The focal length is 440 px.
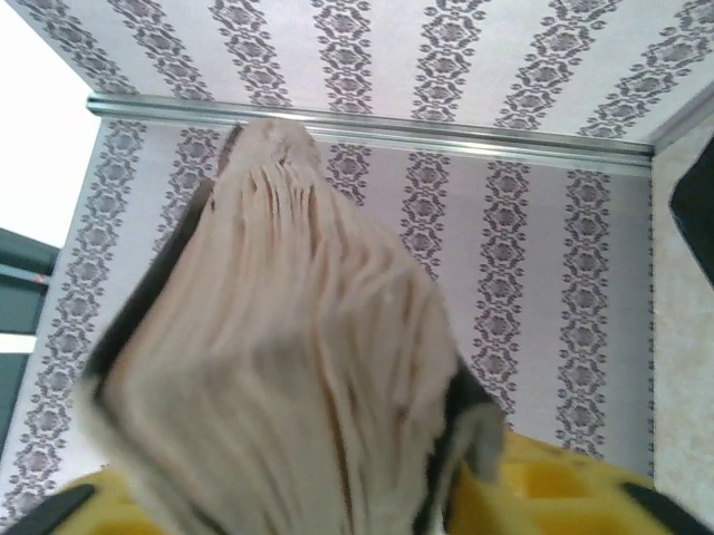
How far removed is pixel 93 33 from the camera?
62.2cm

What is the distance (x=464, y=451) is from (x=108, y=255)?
79.1cm

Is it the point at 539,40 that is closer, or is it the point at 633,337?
the point at 539,40

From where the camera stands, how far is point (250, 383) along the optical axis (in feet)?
0.199

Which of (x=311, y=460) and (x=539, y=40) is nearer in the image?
(x=311, y=460)

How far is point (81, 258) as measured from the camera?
0.729 metres

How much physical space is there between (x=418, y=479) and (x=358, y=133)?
2.374 ft

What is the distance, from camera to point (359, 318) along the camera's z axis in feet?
0.220

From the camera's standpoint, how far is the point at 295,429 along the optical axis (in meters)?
0.062

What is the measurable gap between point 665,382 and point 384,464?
2.167 feet

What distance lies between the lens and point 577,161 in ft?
2.381

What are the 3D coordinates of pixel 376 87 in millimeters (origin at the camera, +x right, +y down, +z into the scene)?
(29, -279, 659)

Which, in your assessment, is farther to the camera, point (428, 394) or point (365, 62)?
point (365, 62)

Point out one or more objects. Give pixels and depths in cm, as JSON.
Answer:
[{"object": "cream page block", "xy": [290, 369], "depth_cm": 6.3}]

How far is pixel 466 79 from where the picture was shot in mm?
616

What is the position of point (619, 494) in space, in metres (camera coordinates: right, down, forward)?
(0.038, 0.032, 0.063)

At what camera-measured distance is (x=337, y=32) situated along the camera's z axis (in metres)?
0.560

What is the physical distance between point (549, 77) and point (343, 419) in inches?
25.67
